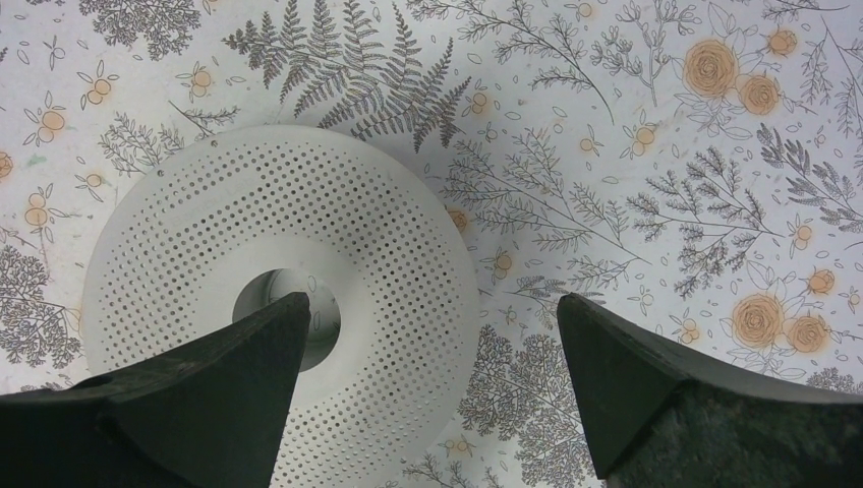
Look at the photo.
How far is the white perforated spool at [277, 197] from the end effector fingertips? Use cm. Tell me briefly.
The gap between the jaw tips and the white perforated spool at [277, 197] is about 11.5cm.
